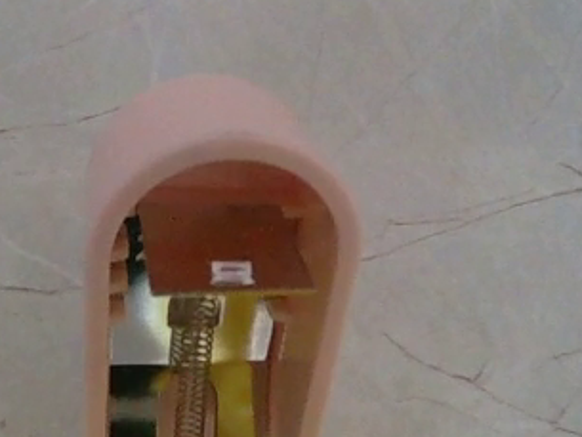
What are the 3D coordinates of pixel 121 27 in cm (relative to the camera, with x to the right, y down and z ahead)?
(-2.6, -2.9, 11.1)

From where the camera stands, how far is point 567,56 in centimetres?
13.3

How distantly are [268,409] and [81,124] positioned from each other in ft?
0.18

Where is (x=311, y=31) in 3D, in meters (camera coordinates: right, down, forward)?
(0.003, -0.029, 0.120)

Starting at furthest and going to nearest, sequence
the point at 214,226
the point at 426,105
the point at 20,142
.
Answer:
the point at 426,105 > the point at 20,142 > the point at 214,226

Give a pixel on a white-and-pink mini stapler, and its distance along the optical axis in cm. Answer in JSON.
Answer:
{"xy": [218, 348], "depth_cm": 7.3}

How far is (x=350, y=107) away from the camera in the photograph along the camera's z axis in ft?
0.39

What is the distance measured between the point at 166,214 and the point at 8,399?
5.4 centimetres

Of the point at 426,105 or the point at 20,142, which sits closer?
the point at 20,142

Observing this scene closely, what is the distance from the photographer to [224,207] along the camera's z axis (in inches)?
2.42

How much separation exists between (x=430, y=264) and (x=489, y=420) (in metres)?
0.03

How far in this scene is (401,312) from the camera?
0.12 m

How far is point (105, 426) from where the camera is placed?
0.206ft

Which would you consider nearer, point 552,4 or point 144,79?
point 144,79

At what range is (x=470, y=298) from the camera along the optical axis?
0.12 metres

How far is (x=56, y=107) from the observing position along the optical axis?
0.11 m

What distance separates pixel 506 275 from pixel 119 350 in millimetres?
75

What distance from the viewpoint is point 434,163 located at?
0.12 m
